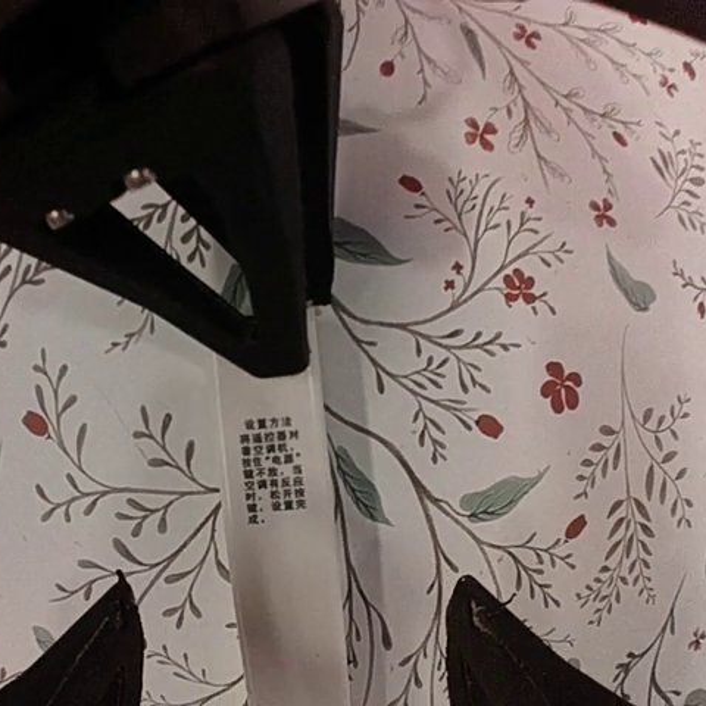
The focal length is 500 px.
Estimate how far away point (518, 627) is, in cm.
6.9
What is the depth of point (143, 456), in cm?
15.0
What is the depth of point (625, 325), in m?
0.150
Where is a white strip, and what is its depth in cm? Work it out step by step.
Pixel: (286, 562)
Edge pixels: (223, 519), (333, 507)
Size in the image = √((333 - 223)² + (519 - 507)²) = 111 px
Real size ≈ 2.8 cm
Distance = focal length × real size / size in the image = 500 × 2.8 / 111 = 12.6 cm
